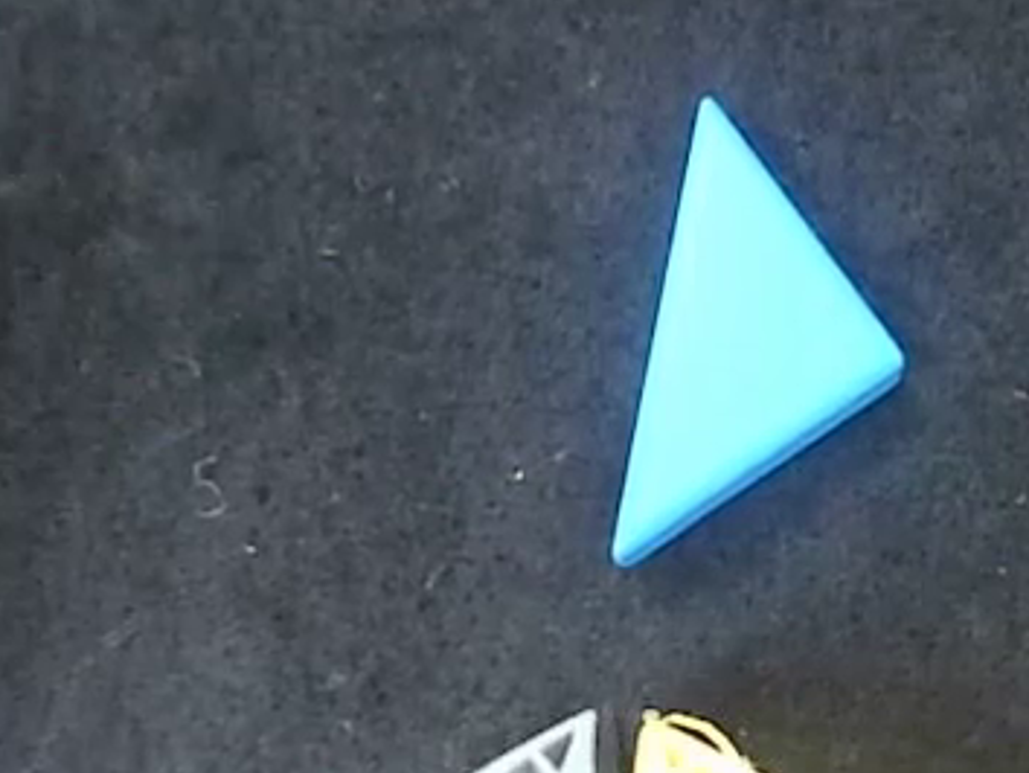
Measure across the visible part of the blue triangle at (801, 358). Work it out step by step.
Actual size ≈ 2.4 cm
Opposite edges: (651, 329), (899, 377)
Apparent size = √((899 - 651)² + (377 - 329)²) = 253 px
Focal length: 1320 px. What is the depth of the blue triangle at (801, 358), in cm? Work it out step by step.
Depth = focal length · actual size / apparent size = 1320 · 2.4 / 253 = 12.5 cm
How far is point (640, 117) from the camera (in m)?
0.138
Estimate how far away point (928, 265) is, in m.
0.134
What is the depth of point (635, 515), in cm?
12.6
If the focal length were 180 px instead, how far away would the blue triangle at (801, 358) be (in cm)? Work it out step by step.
Depth = focal length · actual size / apparent size = 180 · 2.4 / 253 = 1.7 cm
